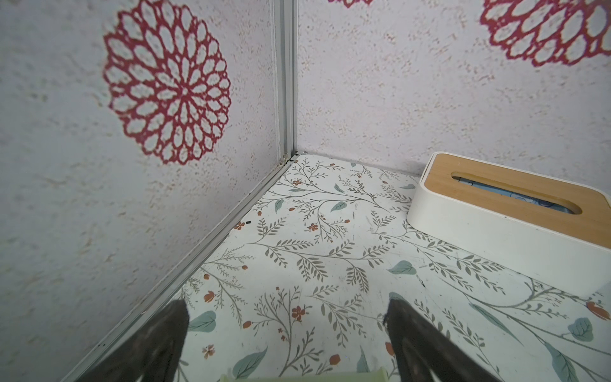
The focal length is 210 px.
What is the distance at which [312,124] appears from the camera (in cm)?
49.3

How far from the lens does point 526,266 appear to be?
23.2 cm

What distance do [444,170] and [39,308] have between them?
1.556 ft

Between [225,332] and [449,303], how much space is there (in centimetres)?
22.6

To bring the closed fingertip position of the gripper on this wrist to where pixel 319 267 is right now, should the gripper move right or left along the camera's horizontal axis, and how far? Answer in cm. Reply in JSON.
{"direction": "right", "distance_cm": 3.8}

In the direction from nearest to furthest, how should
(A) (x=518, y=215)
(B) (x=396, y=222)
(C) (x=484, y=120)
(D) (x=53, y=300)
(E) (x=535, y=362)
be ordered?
(E) (x=535, y=362), (D) (x=53, y=300), (A) (x=518, y=215), (B) (x=396, y=222), (C) (x=484, y=120)

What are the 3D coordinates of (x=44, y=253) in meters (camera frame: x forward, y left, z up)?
(0.188, 0.213, -0.053)

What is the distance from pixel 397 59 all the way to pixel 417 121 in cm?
10.8

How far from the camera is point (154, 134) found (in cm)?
24.9

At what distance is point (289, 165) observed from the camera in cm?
46.1

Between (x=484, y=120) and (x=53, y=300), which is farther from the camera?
(x=484, y=120)

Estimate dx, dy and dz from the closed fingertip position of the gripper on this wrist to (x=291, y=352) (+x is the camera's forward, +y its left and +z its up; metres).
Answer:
(0.096, -0.005, -0.084)

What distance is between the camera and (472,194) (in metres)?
0.256

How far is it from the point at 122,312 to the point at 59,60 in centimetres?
25.5

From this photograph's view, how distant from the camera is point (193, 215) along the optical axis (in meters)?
0.329

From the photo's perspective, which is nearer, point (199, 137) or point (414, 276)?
point (414, 276)

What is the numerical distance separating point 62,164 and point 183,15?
0.191m

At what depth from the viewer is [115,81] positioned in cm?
20.4

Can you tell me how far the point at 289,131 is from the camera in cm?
49.5

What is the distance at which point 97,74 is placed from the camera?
191 mm

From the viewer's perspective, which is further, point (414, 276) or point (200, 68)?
point (200, 68)

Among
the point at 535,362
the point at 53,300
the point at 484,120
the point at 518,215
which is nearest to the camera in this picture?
the point at 535,362

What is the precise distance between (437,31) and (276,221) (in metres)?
0.361

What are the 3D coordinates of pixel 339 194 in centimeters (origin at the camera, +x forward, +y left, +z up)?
(36.0, -8.7, -0.8)

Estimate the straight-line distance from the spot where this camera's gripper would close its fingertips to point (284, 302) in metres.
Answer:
0.144

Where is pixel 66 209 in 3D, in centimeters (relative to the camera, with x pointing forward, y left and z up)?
(19.4, 20.0, -1.7)

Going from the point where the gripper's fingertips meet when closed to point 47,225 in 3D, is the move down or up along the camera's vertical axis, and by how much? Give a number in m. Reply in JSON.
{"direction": "up", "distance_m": 0.022}
